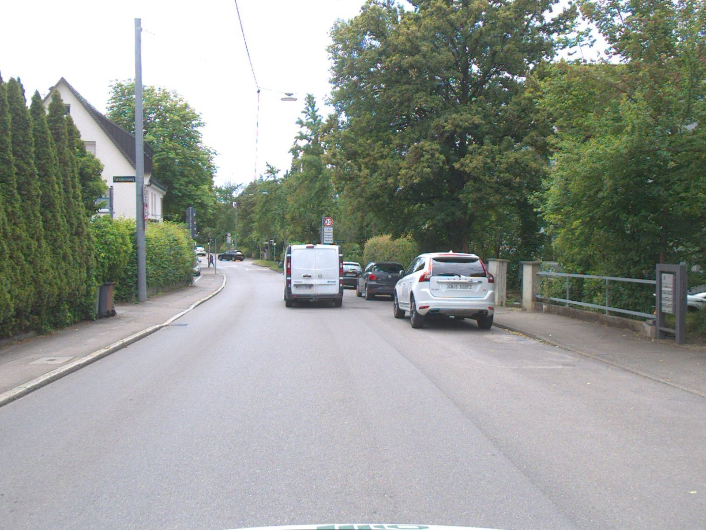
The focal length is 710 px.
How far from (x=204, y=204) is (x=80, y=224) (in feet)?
151

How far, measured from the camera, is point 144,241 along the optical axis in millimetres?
24052

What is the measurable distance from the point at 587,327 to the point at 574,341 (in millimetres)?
2125

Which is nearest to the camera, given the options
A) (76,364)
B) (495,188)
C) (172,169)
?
(76,364)

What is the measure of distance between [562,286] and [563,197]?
13.3 ft

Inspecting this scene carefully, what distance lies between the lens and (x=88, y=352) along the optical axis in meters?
12.0

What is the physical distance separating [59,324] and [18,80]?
5.01 m

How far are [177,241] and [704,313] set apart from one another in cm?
2360

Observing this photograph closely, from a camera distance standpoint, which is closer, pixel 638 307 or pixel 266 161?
pixel 638 307

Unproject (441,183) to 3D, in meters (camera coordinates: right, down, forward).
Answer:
(3.77, -3.30, 30.41)

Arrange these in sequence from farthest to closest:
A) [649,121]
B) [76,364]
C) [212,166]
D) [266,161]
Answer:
[266,161], [212,166], [649,121], [76,364]

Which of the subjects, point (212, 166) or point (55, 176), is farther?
point (212, 166)

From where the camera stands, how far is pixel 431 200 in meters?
30.8

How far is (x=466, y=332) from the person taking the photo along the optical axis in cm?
1522

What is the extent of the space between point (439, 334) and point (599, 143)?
486 centimetres

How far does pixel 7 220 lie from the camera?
12138 mm

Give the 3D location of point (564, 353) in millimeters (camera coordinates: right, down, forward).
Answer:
(3531, 1401, 12026)

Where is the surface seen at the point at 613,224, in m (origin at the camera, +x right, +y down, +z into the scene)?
(5.53, -0.82, 15.31)

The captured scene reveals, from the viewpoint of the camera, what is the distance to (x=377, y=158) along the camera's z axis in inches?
1118

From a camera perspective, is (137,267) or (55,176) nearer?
(55,176)

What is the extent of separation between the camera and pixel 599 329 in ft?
48.0

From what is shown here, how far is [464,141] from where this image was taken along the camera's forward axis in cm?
2991

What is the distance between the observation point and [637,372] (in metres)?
9.95
